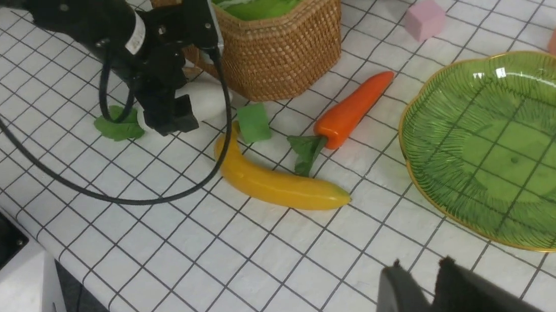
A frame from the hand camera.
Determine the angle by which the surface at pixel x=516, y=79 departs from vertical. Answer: Approx. 29 deg.
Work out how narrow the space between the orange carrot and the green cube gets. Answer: Approx. 5.9 centimeters.
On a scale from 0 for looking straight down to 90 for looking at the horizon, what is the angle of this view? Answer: Approx. 35 deg.
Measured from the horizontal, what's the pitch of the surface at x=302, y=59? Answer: Approx. 89 deg.
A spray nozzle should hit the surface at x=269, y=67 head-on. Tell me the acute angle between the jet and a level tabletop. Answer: Approx. 2 deg.
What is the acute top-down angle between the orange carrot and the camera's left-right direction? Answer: Approx. 47 deg.
